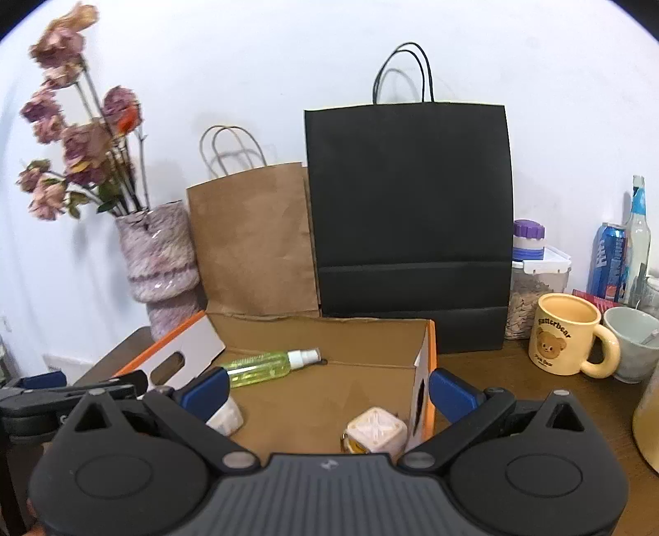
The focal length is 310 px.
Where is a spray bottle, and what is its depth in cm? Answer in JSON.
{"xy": [268, 367], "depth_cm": 37.5}
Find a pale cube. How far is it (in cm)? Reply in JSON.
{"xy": [375, 431], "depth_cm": 24.5}
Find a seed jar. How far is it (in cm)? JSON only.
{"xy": [536, 285], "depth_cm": 35.3}
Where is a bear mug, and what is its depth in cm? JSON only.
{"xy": [566, 342], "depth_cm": 28.6}
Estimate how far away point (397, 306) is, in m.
0.388
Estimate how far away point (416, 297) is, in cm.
38.0
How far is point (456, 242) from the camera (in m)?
0.348
